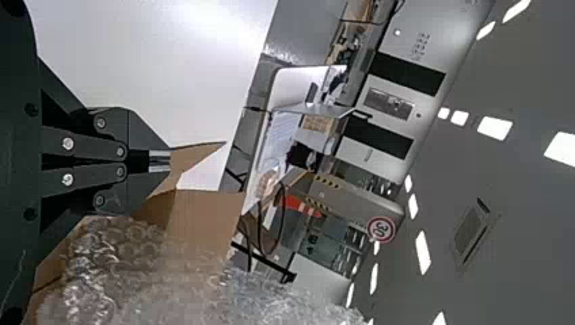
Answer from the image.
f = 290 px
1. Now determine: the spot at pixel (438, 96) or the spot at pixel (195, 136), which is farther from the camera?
The spot at pixel (438, 96)
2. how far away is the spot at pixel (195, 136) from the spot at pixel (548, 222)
3.22 m
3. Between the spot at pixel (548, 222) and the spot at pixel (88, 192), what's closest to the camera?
The spot at pixel (88, 192)
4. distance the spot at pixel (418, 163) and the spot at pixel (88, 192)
9.92 m
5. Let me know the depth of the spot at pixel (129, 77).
0.30 m
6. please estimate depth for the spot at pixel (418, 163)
9.14 m
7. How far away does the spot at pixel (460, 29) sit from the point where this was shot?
8.77 m
